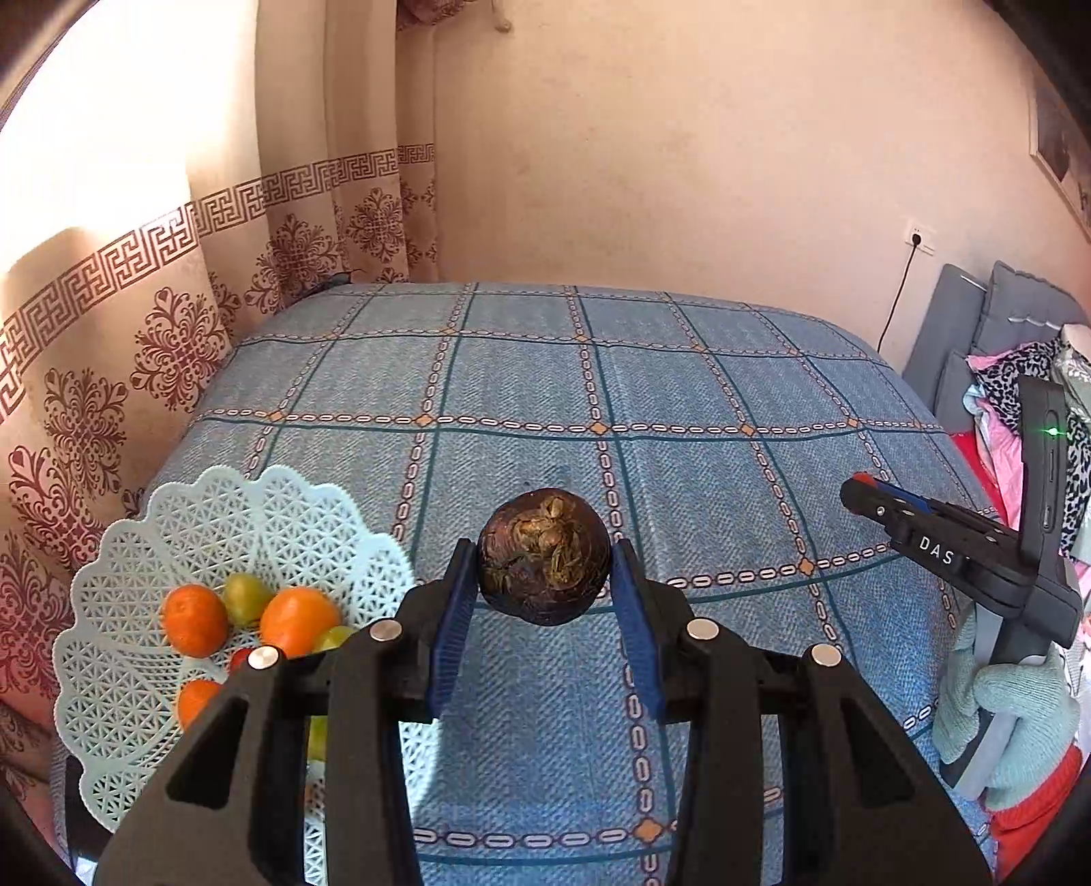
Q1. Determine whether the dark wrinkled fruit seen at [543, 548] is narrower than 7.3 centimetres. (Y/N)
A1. Y

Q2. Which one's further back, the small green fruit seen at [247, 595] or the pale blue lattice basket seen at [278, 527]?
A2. The pale blue lattice basket

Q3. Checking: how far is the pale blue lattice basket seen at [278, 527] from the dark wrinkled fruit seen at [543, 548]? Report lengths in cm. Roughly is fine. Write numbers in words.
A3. Sixteen centimetres

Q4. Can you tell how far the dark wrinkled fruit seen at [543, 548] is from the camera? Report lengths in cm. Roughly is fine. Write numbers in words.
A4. Eleven centimetres

